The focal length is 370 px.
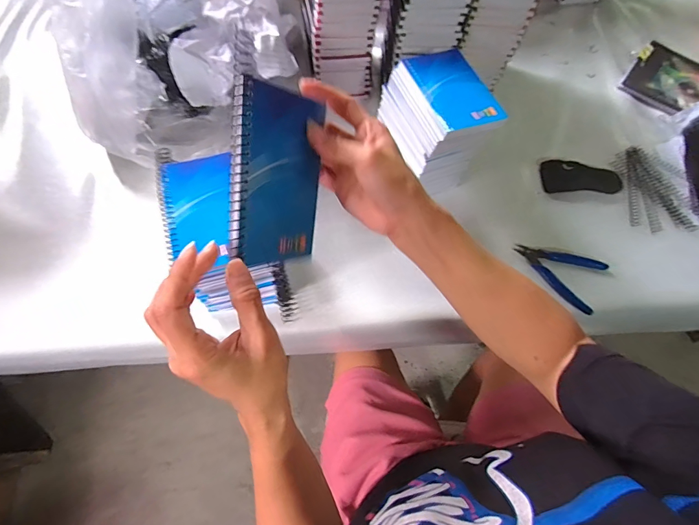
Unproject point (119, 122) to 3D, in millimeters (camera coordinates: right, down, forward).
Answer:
(-284, -172, 454)

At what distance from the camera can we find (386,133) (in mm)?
309

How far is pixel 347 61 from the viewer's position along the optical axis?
57.0 centimetres

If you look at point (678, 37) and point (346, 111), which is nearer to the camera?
point (346, 111)

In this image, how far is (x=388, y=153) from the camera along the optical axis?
0.292 m

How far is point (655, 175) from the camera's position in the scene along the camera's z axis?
571mm

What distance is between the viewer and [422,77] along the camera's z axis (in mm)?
440

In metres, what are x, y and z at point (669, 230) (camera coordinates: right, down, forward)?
(0.462, -0.046, 0.532)

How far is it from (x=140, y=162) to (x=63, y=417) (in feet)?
3.177

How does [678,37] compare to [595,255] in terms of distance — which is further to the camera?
[678,37]

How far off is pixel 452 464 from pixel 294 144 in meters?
0.452

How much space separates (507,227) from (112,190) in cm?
57.4

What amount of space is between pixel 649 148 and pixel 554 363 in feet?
1.604

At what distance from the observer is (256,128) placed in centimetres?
25.4

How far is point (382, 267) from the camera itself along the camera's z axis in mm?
485

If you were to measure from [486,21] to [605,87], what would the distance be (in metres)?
0.292

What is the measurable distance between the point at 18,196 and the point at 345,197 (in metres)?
0.463

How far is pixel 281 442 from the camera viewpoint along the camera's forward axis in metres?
0.270

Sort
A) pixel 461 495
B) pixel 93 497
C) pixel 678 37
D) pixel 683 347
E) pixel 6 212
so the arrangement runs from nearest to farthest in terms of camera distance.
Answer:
pixel 461 495 → pixel 6 212 → pixel 678 37 → pixel 93 497 → pixel 683 347

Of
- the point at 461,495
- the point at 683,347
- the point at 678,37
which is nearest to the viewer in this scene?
the point at 461,495

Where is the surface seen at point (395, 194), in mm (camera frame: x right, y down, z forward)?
(36, -54, 290)

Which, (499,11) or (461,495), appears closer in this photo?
(461,495)

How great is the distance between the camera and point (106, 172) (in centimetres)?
55.1
